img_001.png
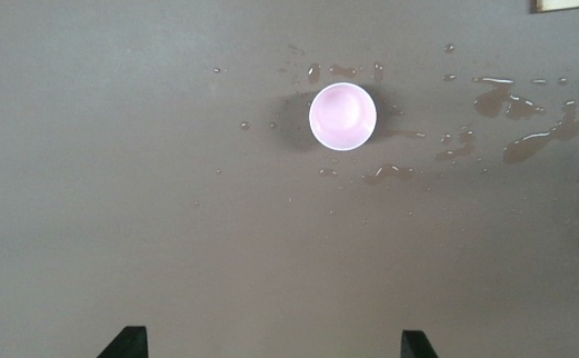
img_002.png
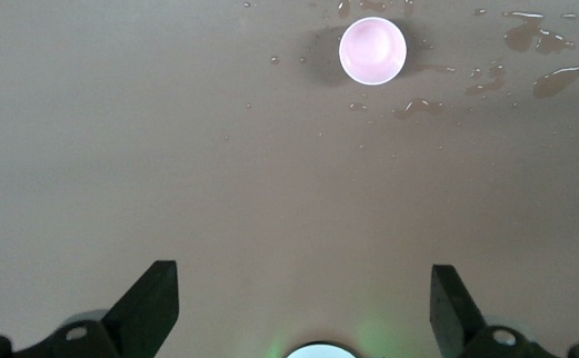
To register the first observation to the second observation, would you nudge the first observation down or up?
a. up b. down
a.
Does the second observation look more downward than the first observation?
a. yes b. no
a.
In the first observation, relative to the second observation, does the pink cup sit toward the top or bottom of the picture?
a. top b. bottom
b.
